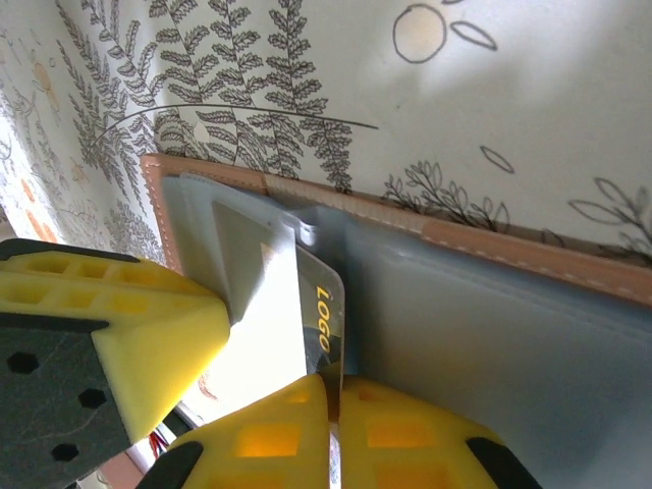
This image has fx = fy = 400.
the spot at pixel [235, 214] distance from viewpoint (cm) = 10
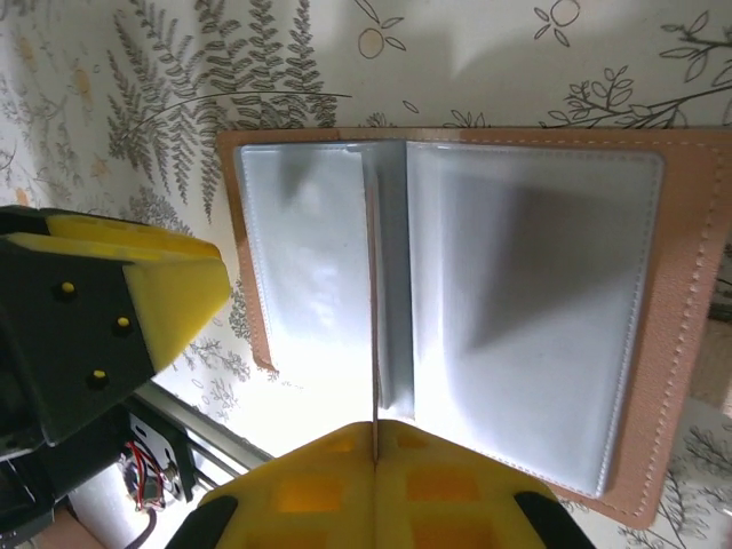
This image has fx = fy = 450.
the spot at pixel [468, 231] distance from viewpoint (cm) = 12
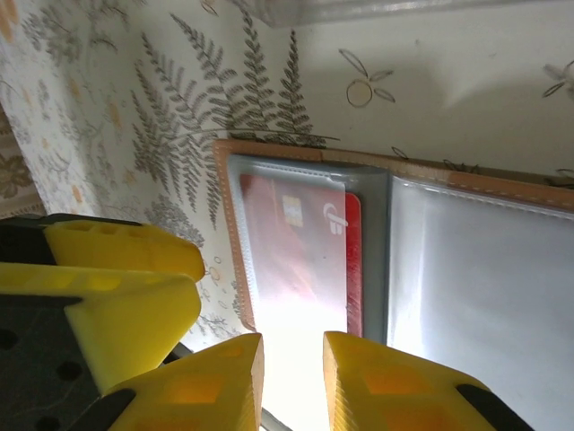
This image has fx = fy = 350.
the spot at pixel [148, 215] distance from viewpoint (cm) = 25
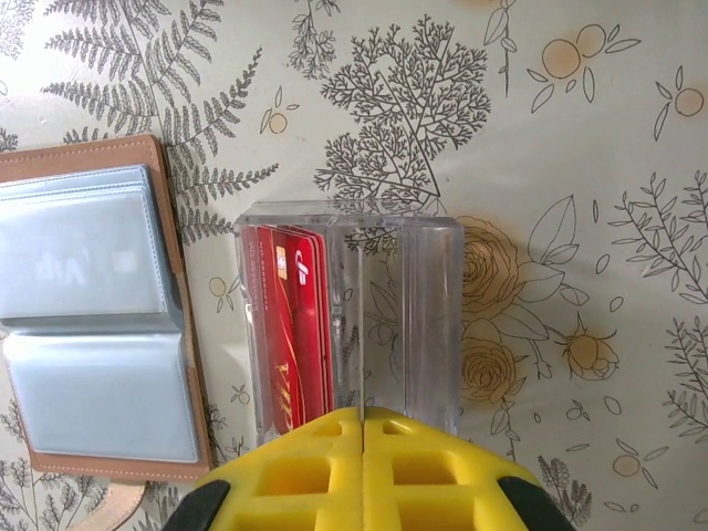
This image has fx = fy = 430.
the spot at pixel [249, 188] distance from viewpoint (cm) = 17
